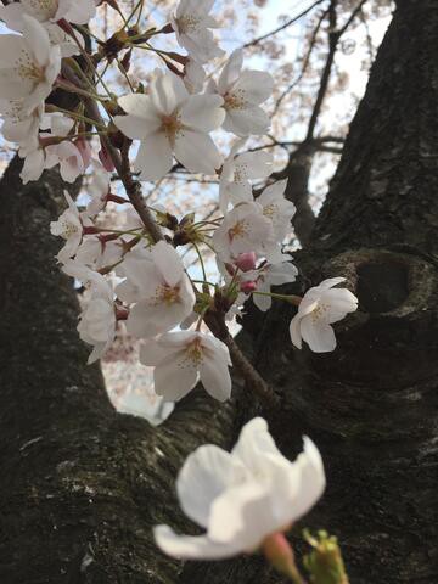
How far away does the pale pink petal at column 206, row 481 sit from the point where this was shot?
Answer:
16.8 centimetres
